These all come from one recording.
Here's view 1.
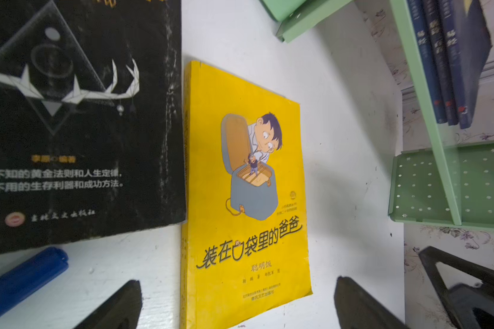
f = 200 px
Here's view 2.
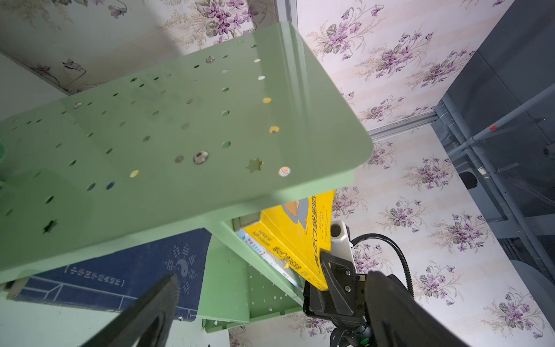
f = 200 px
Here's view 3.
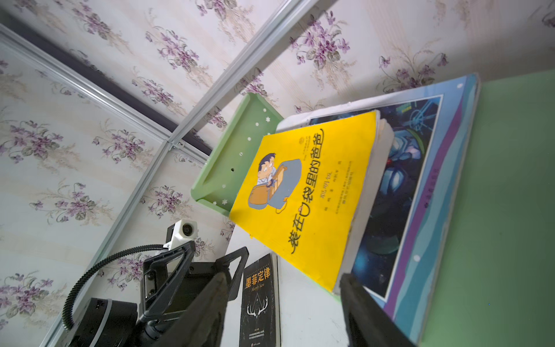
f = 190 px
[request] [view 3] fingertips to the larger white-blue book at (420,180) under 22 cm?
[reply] yes
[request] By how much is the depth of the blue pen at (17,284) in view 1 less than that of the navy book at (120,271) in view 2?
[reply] 7.0 cm
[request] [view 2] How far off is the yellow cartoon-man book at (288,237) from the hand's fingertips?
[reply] roughly 7.2 cm
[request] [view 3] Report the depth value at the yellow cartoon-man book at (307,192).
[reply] roughly 20.8 cm
